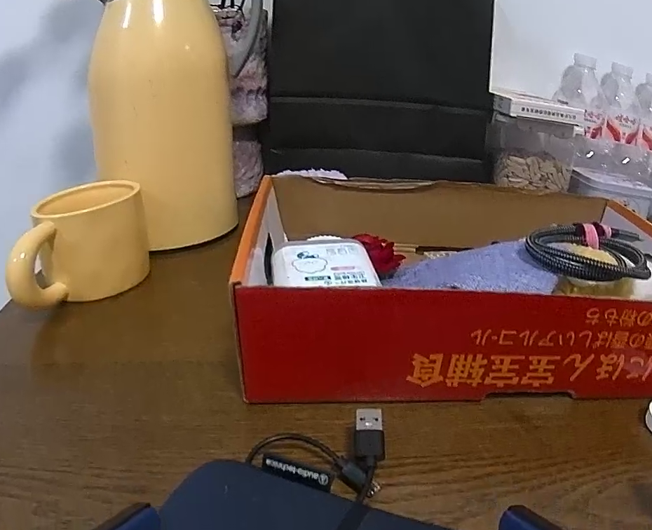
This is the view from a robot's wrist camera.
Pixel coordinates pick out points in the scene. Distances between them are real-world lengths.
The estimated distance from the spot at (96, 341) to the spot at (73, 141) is 19.7 inches.
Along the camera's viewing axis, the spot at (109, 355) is 12.5 inches out.
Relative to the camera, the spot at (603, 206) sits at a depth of 18.0 inches.
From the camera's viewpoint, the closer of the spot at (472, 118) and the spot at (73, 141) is the spot at (472, 118).
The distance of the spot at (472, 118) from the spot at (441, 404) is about 16.5 inches.
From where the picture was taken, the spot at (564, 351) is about 10.2 inches away.
